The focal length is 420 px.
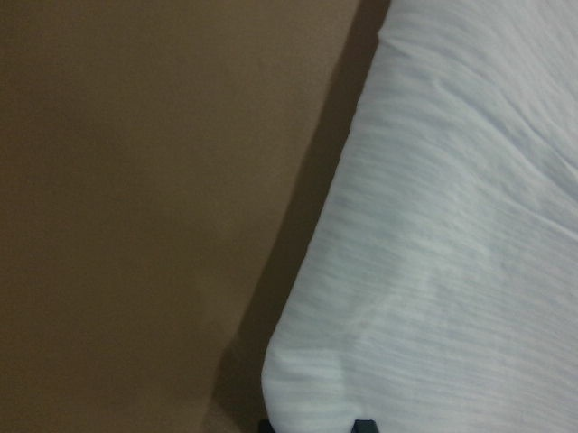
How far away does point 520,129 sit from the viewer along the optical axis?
0.166 meters

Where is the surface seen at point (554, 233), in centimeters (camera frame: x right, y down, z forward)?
(11.6, 0.6, 18.2)

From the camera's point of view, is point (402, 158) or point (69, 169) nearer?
point (69, 169)

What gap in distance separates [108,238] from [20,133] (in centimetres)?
3.7

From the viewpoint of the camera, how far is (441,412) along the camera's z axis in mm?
168

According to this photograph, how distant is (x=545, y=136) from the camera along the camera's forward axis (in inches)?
6.79

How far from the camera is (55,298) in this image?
12.3 cm

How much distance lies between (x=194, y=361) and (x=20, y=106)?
0.301ft

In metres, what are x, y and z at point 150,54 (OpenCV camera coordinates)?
(-0.041, -0.049, 0.124)

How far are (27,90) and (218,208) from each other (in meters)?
0.062

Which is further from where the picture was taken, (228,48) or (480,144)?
(480,144)

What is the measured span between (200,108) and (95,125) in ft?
0.102

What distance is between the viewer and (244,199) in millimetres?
138

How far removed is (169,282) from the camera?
0.437 feet

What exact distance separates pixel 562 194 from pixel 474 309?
65 mm

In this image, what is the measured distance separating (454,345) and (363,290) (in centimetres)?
5.3

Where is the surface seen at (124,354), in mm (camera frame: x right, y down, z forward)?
(-51, 42, 131)

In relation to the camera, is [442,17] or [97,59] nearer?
[97,59]

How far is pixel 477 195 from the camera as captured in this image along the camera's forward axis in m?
0.161

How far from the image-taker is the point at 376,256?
14.4 centimetres

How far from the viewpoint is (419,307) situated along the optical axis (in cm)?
15.7
